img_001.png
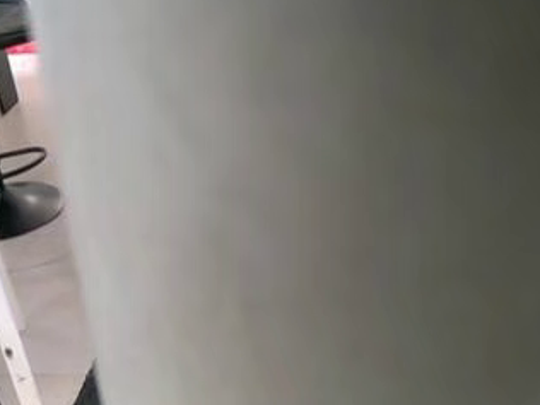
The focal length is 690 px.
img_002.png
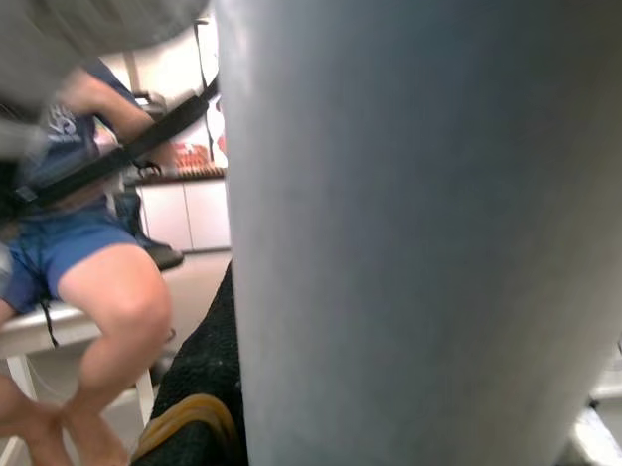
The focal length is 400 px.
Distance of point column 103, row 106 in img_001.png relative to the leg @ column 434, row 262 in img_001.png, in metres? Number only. 0.026
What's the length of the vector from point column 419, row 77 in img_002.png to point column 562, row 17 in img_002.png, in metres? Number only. 0.014
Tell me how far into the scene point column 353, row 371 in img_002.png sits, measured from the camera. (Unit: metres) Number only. 0.054
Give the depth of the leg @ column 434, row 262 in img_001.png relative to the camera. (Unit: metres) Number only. 0.046
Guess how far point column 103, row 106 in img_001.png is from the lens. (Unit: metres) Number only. 0.052
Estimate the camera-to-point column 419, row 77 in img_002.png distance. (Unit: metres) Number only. 0.043
